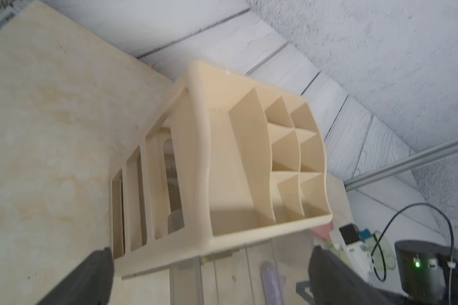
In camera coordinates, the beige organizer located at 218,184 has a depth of 25 cm.
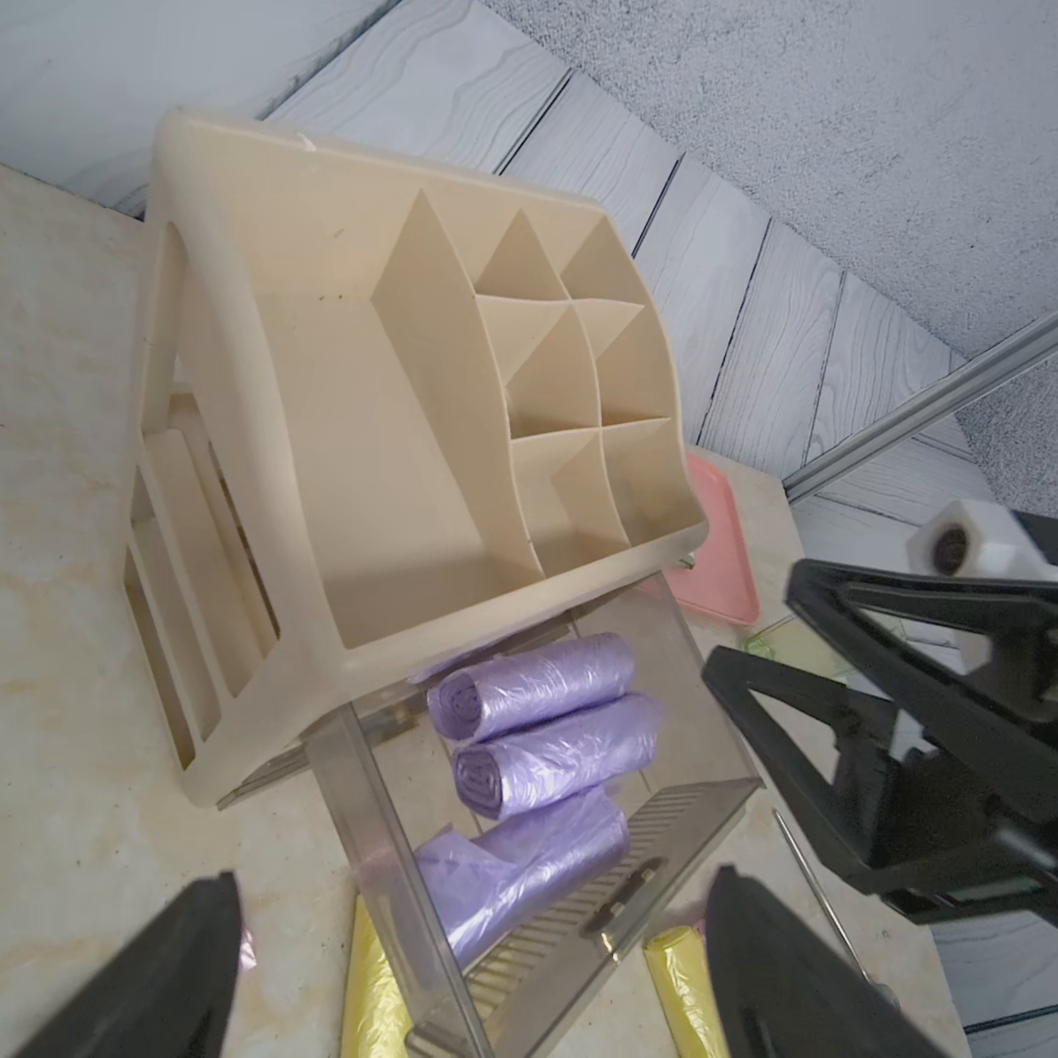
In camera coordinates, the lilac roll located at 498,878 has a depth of 22 cm.
